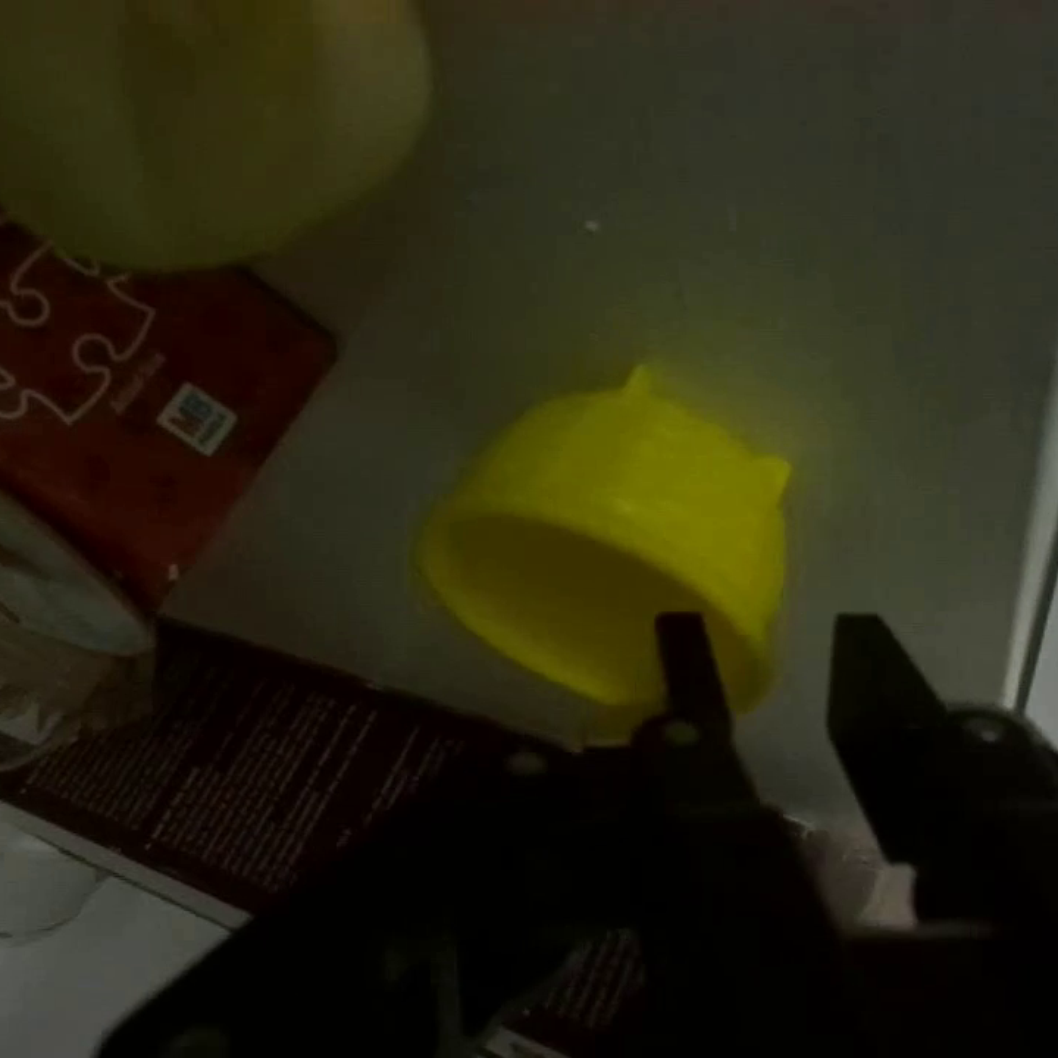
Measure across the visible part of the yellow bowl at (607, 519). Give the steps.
Physical size ≈ 5.2 cm
Edge pixels: (500, 434), (770, 670)
Size in the image = √((770 − 500)² + (670 − 434)²) = 359 px
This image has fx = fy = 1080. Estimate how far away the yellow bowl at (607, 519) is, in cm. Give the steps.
Distance from the camera = focal length × physical size ÷ size in the image = 1080 × 5.2 ÷ 359 = 15.6 cm
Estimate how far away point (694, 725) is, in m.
0.128
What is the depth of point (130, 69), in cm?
8.2
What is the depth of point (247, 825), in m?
0.333
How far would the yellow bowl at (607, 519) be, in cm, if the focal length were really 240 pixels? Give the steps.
Distance from the camera = focal length × physical size ÷ size in the image = 240 × 5.2 ÷ 359 = 3.5 cm
